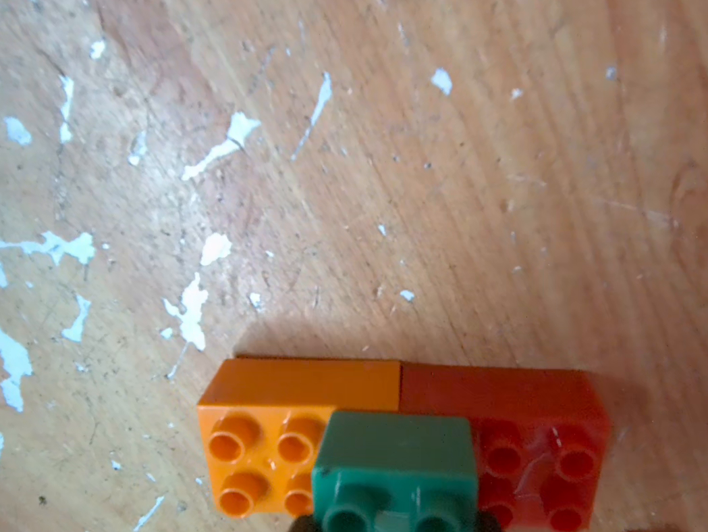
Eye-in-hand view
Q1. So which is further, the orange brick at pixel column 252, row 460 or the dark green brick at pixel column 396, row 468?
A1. the orange brick

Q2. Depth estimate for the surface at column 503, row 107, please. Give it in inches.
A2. about 3.8 inches

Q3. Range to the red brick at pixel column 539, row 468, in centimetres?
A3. about 10.2 centimetres

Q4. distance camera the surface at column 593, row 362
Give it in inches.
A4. about 4.4 inches

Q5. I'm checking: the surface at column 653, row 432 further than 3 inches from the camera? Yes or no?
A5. yes

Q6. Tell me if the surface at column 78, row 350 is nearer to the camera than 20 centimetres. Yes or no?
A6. yes

